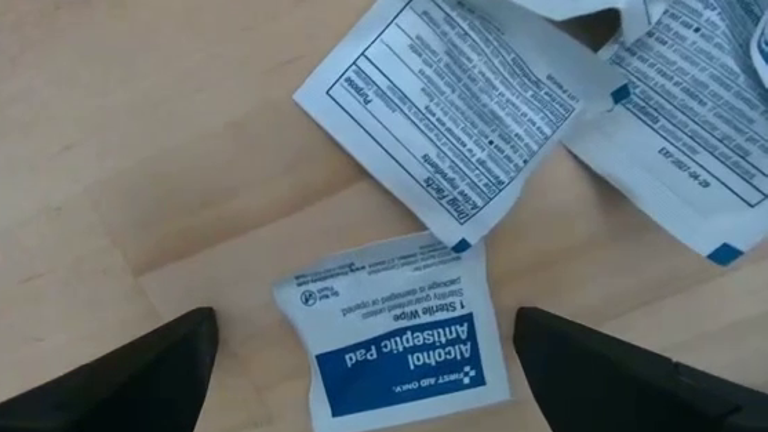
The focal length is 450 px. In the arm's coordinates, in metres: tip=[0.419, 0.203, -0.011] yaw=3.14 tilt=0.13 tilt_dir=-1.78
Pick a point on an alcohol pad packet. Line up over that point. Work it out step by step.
Alcohol pad packet: pixel (392, 336)
Going straight down, the gripper lands at: (372, 331)
Gap right in the picture ≈ 0.003 m
Gap up in the picture ≈ 0.002 m
Picture right, in the arm's axes = (cos(yaw), sin(yaw)) = (cos(3.14), sin(3.14)) = (-1.000, 0.002)
Picture up, in the arm's axes = (-sin(yaw), cos(yaw)) = (-0.002, -1.000)
Move = gap right × picture right + gap up × picture up = 0.003 × (-1.000, 0.002) + 0.002 × (-0.002, -1.000) = (-0.003, -0.002) m
New position = tip + move = (0.419, 0.203) + (-0.003, -0.002) = (0.416, 0.201) m
Length of the move = √((-0.003)² + (-0.002)²) = 0.004 m
Already lined up (within 0.02 m)? 0.004 < 0.02, so yes
